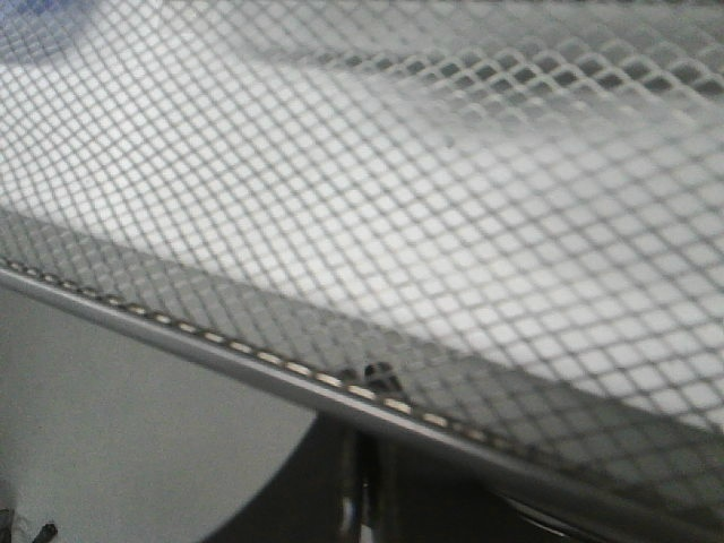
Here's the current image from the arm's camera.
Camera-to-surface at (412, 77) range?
approximately 196 mm
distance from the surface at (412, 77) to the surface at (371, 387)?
approximately 129 mm
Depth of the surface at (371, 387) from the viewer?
approximately 102 mm
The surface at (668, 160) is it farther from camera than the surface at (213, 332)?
nope
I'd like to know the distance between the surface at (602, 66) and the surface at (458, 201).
approximately 59 mm
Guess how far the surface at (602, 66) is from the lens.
approximately 172 mm
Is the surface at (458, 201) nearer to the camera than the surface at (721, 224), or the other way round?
the surface at (721, 224)
